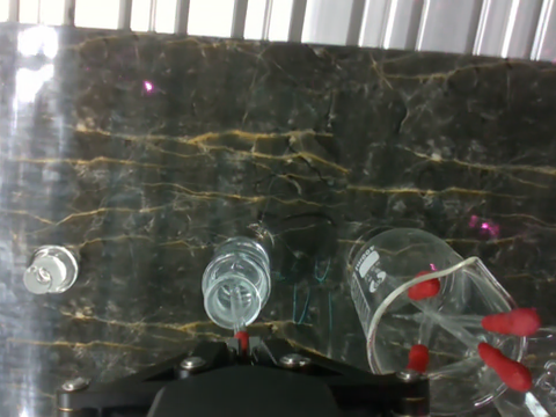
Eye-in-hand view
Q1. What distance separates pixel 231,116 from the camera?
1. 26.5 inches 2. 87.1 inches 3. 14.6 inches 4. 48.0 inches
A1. 3

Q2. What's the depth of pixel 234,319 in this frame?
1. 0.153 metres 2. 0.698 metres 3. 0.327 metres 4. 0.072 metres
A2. 3

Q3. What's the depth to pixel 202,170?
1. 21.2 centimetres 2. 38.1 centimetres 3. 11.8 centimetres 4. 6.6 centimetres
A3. 2

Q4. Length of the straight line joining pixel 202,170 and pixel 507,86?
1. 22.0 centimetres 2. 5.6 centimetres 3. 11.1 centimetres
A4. 1

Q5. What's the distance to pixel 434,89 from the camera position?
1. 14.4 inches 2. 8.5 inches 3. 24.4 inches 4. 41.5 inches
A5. 1

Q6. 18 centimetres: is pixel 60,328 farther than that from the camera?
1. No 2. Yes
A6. 2

